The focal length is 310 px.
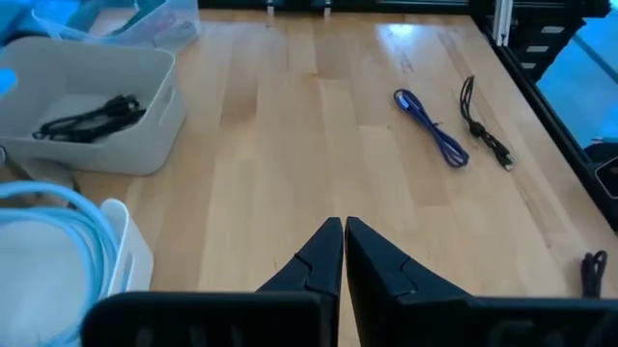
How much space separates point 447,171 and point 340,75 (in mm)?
224

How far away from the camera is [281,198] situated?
36.3cm

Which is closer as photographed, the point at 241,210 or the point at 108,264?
the point at 108,264

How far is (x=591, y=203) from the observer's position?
0.385 m

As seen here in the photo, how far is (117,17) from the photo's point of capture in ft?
1.805

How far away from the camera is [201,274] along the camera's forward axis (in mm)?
308

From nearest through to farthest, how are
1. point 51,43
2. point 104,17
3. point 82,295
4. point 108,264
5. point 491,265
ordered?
point 108,264, point 82,295, point 491,265, point 51,43, point 104,17

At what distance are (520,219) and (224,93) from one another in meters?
0.424

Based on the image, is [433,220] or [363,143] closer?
[433,220]

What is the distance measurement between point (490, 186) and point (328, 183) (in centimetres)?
20.4

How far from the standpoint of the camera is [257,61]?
507mm

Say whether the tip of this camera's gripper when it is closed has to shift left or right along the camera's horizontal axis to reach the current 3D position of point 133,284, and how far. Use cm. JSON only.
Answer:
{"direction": "left", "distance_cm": 15.6}

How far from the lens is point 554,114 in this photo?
469 mm

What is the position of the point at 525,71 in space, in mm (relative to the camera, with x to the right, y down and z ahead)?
(366, -180, 529)

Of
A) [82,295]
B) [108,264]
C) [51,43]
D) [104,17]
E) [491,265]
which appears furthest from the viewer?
[104,17]

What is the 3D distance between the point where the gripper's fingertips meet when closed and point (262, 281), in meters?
0.223

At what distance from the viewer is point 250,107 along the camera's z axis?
445 mm

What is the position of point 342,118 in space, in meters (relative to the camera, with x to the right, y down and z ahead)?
(0.043, -0.083, 0.444)

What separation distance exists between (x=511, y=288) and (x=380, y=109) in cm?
27.7

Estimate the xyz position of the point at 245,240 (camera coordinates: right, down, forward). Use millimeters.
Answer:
(-70, 68, 331)

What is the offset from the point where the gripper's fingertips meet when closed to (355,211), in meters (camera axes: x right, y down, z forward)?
(0.040, 0.021, 0.249)

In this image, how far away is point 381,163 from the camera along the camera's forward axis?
0.401 metres

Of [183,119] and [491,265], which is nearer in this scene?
[491,265]

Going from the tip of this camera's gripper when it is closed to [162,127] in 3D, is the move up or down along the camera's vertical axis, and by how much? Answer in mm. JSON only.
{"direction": "up", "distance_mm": 75}

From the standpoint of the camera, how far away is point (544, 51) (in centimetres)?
69.5

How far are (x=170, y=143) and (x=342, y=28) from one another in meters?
0.380

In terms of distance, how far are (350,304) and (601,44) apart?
2.896 meters
